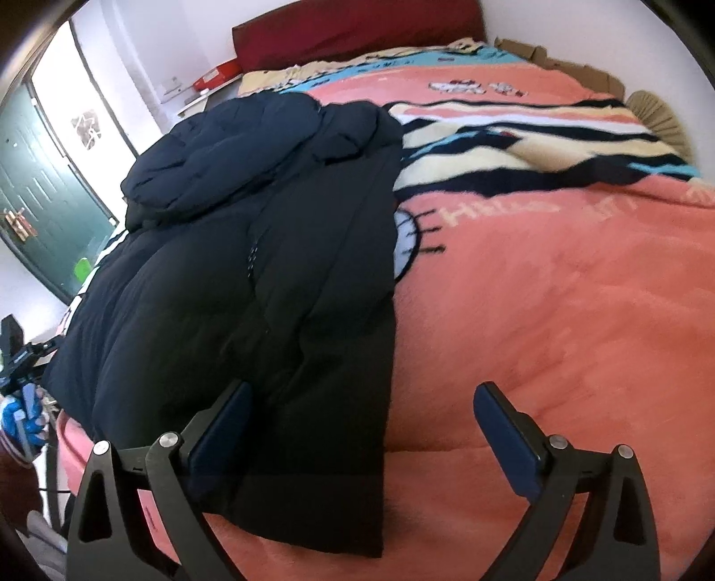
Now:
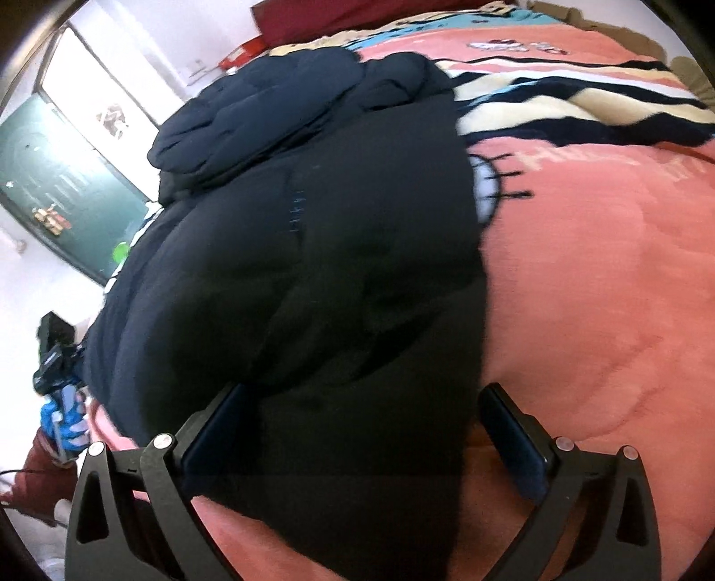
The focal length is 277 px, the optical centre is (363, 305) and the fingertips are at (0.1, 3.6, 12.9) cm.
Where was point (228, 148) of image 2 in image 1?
[196, 190]
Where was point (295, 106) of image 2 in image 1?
[257, 155]
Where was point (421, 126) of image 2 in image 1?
[359, 186]
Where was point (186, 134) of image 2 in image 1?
[161, 171]
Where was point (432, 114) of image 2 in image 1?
[370, 178]
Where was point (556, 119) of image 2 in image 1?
[488, 170]
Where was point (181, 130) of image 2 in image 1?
[157, 167]
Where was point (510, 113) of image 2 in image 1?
[446, 165]
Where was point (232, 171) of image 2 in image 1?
[197, 211]
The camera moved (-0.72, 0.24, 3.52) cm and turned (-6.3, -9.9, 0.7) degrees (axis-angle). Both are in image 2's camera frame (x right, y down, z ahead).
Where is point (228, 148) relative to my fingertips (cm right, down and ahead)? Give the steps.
Match in image 1: (196, 190)
Lens distortion: too large to triangulate
Depth ≈ 19.2 cm
Right of the camera ≈ -11.9 cm
Down from the camera ≈ -13.7 cm
From the fingertips = (right, down, depth) - fingertips = (-11.9, -13.7, 19.2) - (0.1, 3.6, 12.9) = (-12.0, -17.3, 6.3) cm
Between the fingers? no
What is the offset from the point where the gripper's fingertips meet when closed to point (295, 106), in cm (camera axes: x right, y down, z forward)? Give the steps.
Match in image 1: (257, 155)
Lens distortion: too large to triangulate
Depth ≈ 18.9 cm
Right of the camera ≈ -6.0 cm
Down from the camera ≈ -17.3 cm
From the fingertips = (right, down, depth) - fingertips = (-6.0, -17.3, 18.9) - (0.1, 3.6, 12.9) = (-6.1, -20.9, 6.0) cm
Between the fingers? no
